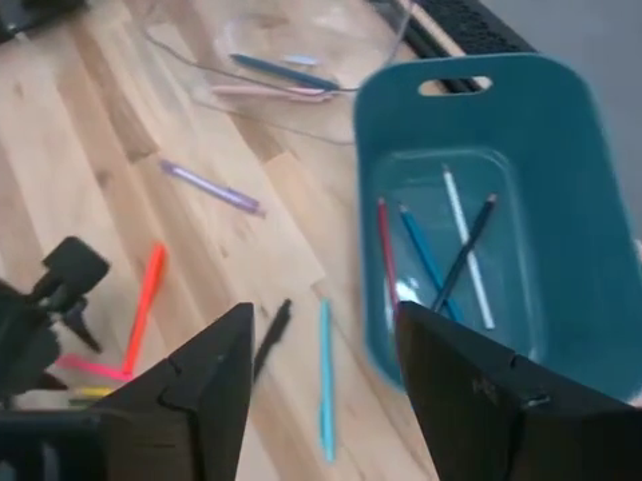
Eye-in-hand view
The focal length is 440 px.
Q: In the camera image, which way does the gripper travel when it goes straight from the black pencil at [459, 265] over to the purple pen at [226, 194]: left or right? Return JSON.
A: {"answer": "left"}
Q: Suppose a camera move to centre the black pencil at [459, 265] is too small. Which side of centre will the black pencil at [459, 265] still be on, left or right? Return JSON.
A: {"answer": "right"}
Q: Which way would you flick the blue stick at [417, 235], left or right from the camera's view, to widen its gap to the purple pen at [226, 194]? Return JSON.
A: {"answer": "right"}
